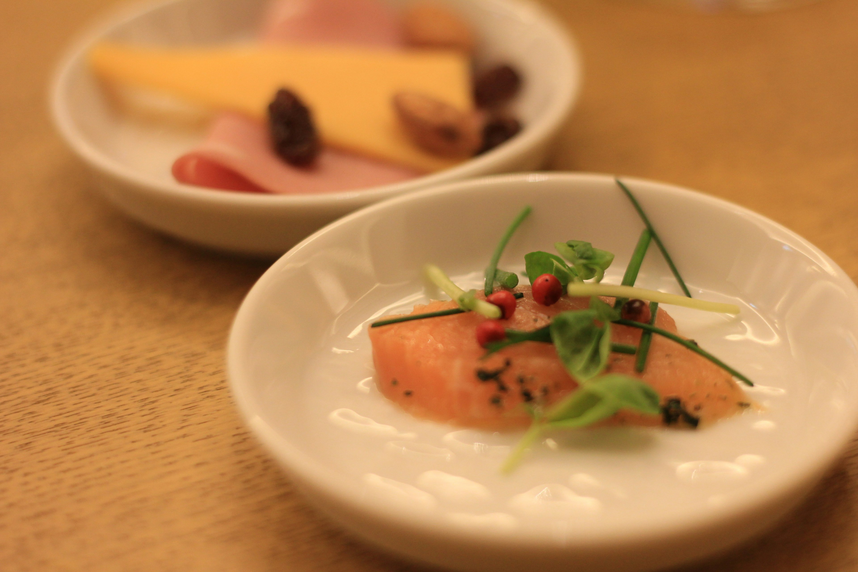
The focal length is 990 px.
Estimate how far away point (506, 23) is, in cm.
27.3
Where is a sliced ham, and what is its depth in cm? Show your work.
Position in the image: (270, 169)
Endpoints: (179, 157), (414, 176)
Apparent size = √((414 - 179)² + (176 - 157)²) = 236 px
Physical size ≈ 5.0 cm
Distance = focal length × physical size / apparent size = 990 × 5.0 / 236 = 21.0 cm
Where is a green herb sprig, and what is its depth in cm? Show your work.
Position in the image: (589, 408)
Endpoints: (504, 461), (648, 384)
Apparent size = √((648 - 504)² + (461 - 384)²) = 163 px
Physical size ≈ 2.3 cm
Distance = focal length × physical size / apparent size = 990 × 2.3 / 163 = 14.0 cm
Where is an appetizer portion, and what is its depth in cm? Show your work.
Position in the image: (555, 349)
Endpoints: (372, 346), (751, 382)
Apparent size = √((751 - 372)² + (382 - 346)²) = 381 px
Physical size ≈ 5.8 cm
Distance = focal length × physical size / apparent size = 990 × 5.8 / 381 = 15.1 cm
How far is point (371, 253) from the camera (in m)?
0.174
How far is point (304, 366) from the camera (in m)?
0.158
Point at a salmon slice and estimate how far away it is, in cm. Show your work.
Position in the image: (529, 368)
Endpoints: (372, 358), (740, 388)
Apparent size = √((740 - 372)² + (388 - 358)²) = 369 px
Physical size ≈ 5.6 cm
Distance = focal length × physical size / apparent size = 990 × 5.6 / 369 = 15.0 cm
